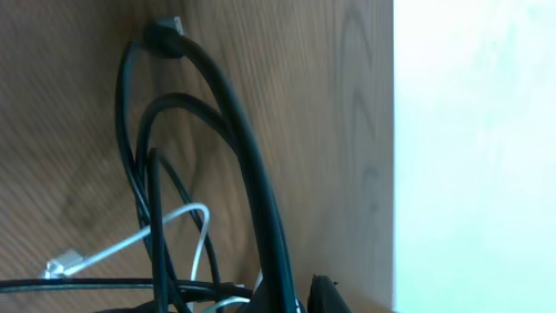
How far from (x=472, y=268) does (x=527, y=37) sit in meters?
0.454

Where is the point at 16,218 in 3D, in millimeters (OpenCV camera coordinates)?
(-147, 35, 207)

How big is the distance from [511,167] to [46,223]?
1.810 ft

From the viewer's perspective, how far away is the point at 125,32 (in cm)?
22.5

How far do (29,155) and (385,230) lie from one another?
623 mm

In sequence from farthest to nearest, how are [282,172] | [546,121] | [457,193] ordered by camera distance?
[457,193]
[546,121]
[282,172]

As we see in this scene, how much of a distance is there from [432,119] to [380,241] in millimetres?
271

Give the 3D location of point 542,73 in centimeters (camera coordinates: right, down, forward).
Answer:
(31.1, -9.7, 40.7)

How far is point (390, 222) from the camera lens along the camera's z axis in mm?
703

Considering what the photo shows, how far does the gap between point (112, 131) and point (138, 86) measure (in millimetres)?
34

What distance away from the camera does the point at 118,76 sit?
22.6cm

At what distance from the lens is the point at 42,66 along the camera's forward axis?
198 mm

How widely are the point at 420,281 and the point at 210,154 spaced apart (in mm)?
687

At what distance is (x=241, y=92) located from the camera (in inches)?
12.20

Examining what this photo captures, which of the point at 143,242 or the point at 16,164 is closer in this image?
the point at 16,164

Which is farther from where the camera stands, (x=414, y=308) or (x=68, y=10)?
(x=414, y=308)

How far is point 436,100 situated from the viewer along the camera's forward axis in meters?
0.514

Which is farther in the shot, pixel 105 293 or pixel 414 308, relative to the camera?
pixel 414 308

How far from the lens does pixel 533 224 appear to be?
1.742 ft

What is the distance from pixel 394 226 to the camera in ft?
2.418

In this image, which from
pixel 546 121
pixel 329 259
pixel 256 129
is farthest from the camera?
pixel 329 259

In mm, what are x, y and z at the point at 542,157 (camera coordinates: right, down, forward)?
(356, 1, 463)

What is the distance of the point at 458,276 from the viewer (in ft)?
2.321
